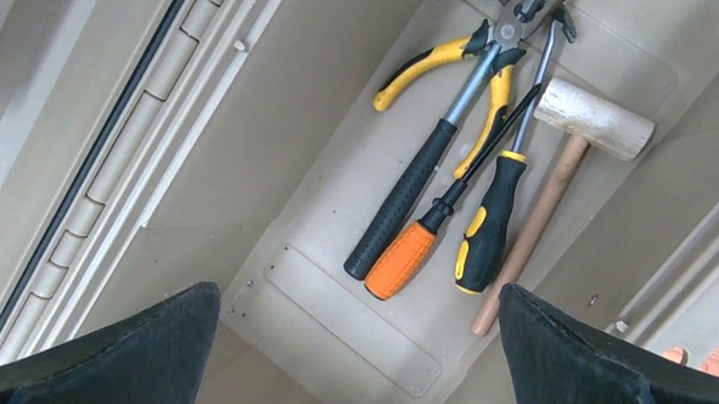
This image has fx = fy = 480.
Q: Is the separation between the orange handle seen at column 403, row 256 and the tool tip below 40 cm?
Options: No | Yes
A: Yes
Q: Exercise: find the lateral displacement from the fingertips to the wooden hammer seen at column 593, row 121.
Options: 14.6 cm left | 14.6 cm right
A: 14.6 cm right
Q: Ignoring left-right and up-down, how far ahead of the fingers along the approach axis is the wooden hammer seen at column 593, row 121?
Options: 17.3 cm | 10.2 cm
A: 17.3 cm
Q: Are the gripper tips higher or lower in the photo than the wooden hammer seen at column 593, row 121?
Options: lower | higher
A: lower
